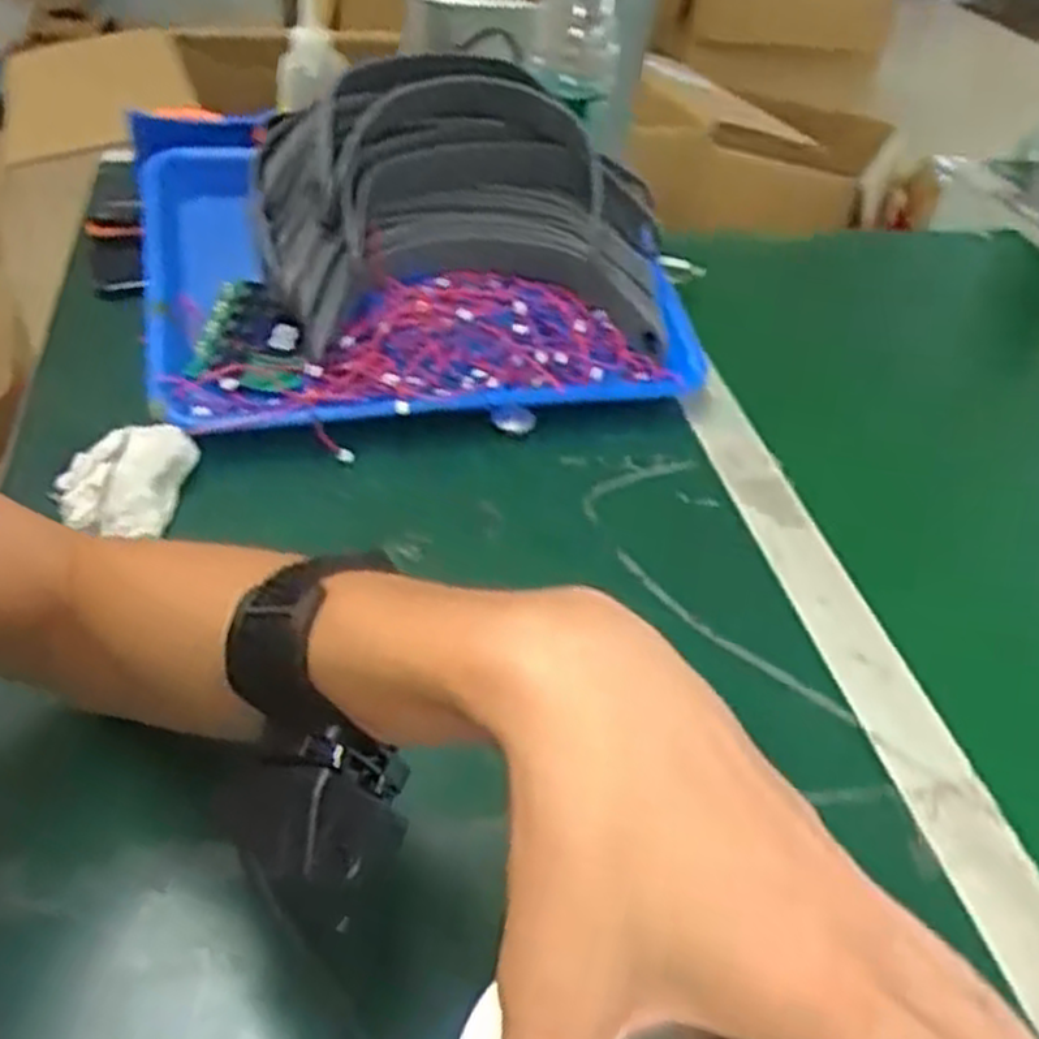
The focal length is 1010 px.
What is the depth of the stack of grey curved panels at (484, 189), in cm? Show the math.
Endpoints: (255, 207), (652, 207)
Actual size ≈ 25.8 cm
Size in the image = 652 − 255 = 397 px
Distance = focal length × actual size / size in the image = 1010 × 25.8 / 397 = 65.6 cm
